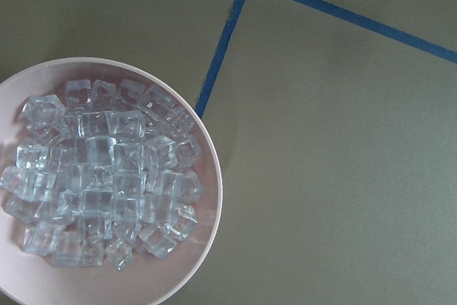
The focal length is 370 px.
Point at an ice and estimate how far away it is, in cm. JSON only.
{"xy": [159, 244], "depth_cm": 32.7}
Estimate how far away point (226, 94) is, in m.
0.369
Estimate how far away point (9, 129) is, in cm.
31.2
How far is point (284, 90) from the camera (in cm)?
37.0
